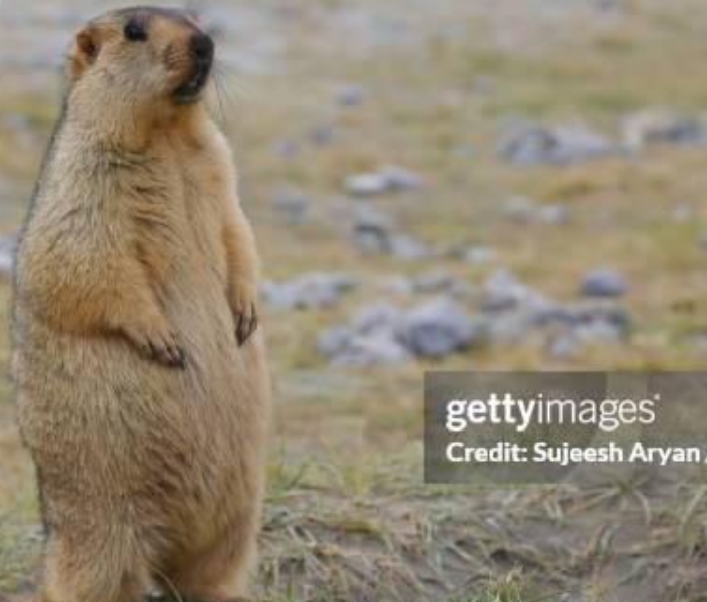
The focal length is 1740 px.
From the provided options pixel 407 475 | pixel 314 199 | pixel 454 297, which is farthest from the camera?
pixel 314 199

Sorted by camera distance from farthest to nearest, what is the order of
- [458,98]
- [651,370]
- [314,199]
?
[458,98], [314,199], [651,370]

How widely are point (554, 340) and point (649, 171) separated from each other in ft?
11.9

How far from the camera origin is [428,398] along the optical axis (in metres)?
8.27

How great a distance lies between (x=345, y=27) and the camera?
1629 centimetres

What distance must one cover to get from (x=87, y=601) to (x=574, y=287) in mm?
5755

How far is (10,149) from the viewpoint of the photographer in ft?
40.9

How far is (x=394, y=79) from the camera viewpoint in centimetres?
1490

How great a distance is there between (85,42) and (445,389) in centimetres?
349

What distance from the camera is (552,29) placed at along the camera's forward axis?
16363 millimetres

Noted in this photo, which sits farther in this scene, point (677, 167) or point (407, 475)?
point (677, 167)

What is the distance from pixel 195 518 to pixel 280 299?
4816 millimetres

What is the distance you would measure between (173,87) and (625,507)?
7.60 feet

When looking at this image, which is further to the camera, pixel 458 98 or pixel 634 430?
pixel 458 98

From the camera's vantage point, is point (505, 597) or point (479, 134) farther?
point (479, 134)

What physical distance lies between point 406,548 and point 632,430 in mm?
1200

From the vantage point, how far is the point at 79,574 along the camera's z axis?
517 cm

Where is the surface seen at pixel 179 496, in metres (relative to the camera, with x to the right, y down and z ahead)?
(-0.52, 0.58, 5.18)

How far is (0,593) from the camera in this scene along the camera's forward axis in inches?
228

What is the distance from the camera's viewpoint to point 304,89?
14.5 m

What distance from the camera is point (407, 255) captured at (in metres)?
11.0

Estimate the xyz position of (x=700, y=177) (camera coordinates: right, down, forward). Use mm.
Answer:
(2513, -897, 12643)

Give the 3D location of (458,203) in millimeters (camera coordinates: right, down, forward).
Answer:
(729, -678, 12098)
